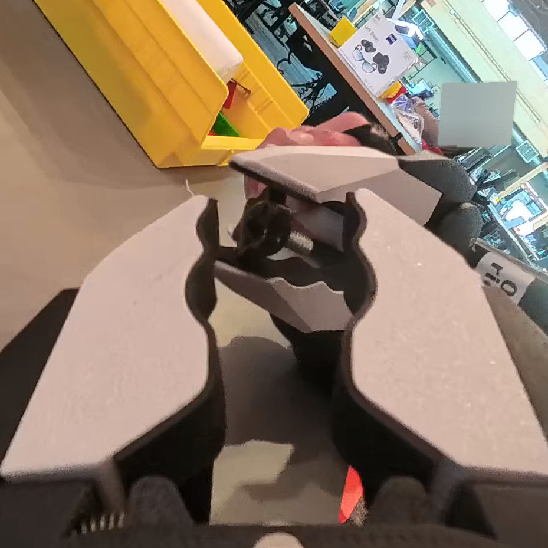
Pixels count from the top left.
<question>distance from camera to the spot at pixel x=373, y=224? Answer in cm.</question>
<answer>I'd estimate 10.9 cm.</answer>
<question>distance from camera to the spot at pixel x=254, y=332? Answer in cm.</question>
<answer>I'd estimate 39.1 cm.</answer>
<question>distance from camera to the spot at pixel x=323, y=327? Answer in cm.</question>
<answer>I'd estimate 18.4 cm.</answer>
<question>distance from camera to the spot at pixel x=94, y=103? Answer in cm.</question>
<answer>I'd estimate 40.7 cm.</answer>
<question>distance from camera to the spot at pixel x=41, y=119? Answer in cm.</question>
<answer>I'd estimate 34.2 cm.</answer>
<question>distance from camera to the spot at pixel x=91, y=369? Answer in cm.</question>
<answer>I'd estimate 7.7 cm.</answer>
